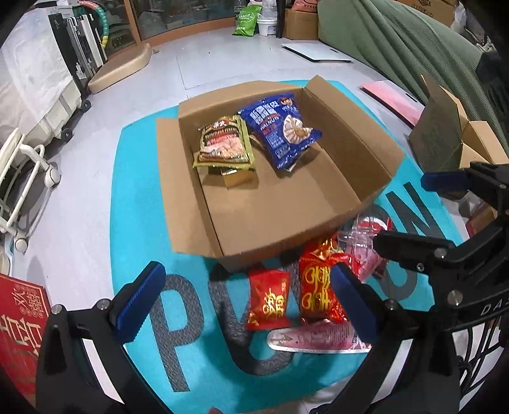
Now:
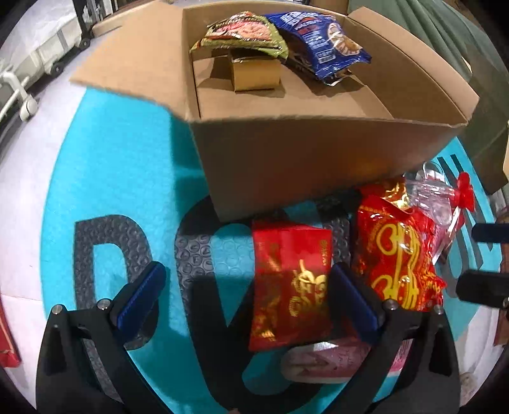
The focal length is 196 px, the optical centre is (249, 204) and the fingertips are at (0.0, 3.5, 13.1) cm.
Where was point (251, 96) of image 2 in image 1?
[238, 192]
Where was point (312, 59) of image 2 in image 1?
[274, 156]
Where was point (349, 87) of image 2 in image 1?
[307, 159]
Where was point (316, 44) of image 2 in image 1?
[275, 143]
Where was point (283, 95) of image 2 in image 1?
[258, 185]
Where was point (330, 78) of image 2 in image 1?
[289, 163]
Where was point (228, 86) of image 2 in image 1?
[221, 182]
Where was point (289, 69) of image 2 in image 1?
[261, 155]
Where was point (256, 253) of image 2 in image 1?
[250, 286]
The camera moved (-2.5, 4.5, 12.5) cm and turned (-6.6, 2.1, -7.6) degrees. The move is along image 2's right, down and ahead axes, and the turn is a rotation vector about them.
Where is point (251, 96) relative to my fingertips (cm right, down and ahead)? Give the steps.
Match in image 1: (238, 192)
Lens distortion: too large to triangulate
Estimated depth ≈ 16.5 cm
Right of the camera ≈ 0.2 cm
Down from the camera ≈ -10.2 cm
From the fingertips = (right, down, depth) - fingertips = (0.2, -10.2, 16.5) - (0.0, 3.5, 13.1) = (0.2, -13.7, 3.4) cm
Between the fingers? no
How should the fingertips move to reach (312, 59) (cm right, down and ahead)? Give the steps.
Match in image 1: (274, 156)
Lens distortion: too large to triangulate
Estimated depth ≈ 14.6 cm
Right of the camera ≈ 6.2 cm
Down from the camera ≈ -14.2 cm
From the fingertips = (right, down, depth) - fingertips = (6.2, -14.2, 14.6) - (0.0, 3.5, 13.1) = (6.2, -17.7, 1.5) cm
Between the fingers? no
